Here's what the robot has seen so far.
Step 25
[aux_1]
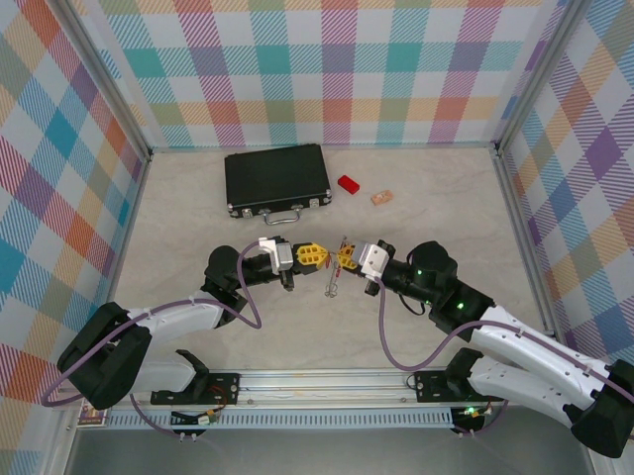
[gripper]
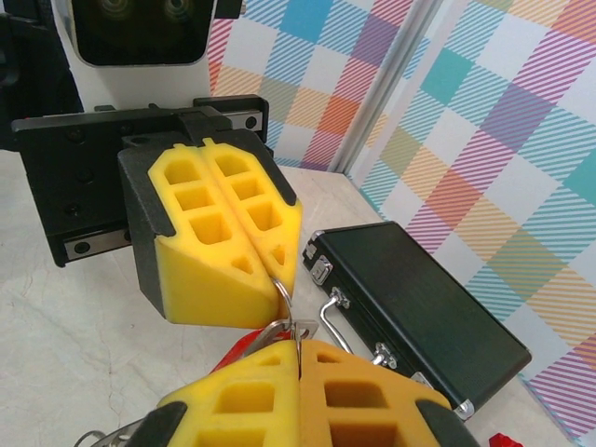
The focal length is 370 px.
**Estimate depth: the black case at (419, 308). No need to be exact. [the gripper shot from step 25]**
0.49 m

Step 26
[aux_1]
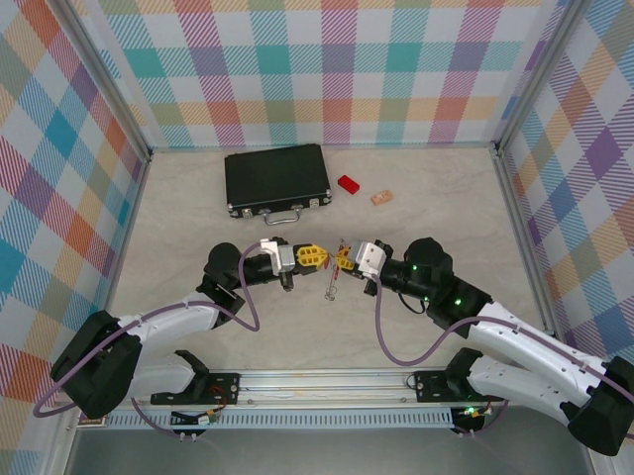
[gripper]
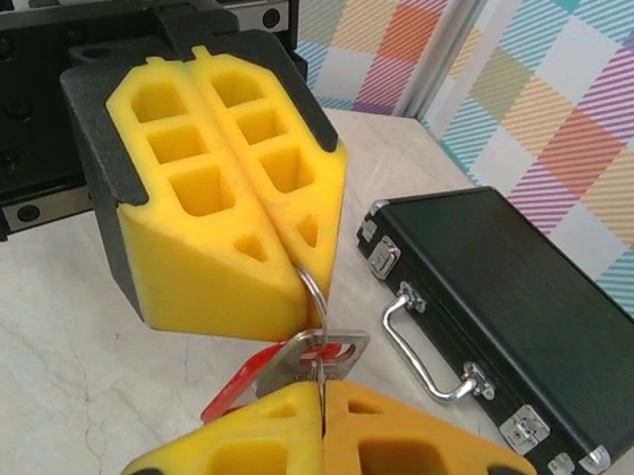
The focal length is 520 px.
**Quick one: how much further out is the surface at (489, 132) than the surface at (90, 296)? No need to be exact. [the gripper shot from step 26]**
0.39 m

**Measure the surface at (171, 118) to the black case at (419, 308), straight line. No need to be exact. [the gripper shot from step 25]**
0.44 m

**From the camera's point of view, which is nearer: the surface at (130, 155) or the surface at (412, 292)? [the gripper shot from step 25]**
The surface at (130, 155)

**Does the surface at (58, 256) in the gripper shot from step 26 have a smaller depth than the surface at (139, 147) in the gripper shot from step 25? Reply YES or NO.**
NO

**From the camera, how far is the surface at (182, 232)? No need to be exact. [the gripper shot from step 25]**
0.10 m

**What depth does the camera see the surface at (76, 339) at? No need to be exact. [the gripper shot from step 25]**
0.35 m

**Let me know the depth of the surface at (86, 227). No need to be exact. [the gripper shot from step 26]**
0.45 m

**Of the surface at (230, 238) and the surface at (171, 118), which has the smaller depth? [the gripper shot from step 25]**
The surface at (230, 238)

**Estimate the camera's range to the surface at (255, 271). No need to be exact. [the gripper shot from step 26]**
0.09 m

